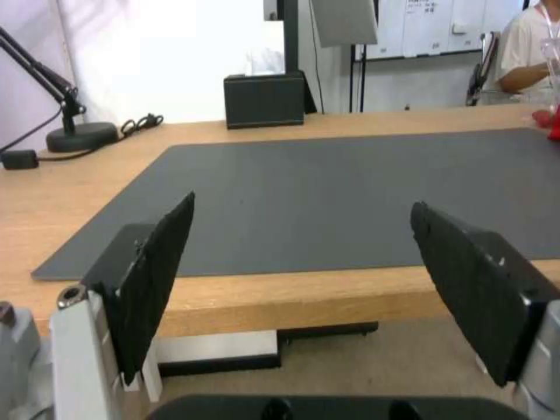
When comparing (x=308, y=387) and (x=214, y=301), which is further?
(x=308, y=387)

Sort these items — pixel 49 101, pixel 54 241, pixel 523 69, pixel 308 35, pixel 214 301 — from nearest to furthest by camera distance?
pixel 214 301
pixel 54 241
pixel 49 101
pixel 523 69
pixel 308 35

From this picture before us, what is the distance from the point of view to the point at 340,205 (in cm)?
36.6

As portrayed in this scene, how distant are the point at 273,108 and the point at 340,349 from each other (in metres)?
0.861

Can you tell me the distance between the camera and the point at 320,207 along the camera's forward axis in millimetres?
366

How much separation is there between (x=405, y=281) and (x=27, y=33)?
0.960m

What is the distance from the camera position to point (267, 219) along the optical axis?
0.348m

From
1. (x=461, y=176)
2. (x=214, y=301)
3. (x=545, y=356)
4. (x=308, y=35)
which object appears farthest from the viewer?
(x=308, y=35)

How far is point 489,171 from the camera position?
429mm

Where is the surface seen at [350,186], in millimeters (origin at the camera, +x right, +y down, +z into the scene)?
(102, -26, 409)

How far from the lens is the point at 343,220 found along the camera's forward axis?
33.7 cm

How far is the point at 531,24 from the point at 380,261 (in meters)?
2.191

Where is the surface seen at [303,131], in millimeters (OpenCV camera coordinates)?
(56, -141, 676)

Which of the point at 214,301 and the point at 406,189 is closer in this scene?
the point at 214,301

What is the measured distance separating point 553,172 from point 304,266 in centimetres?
40.8

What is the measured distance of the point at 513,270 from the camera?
0.269ft

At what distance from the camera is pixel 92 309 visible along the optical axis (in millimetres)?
76

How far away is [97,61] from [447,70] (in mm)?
3173

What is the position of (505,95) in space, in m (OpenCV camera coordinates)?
(1.427, -0.544, 1.765)

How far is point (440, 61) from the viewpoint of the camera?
2867 millimetres

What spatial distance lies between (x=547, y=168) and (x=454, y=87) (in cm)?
304.5

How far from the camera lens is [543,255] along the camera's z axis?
268 millimetres
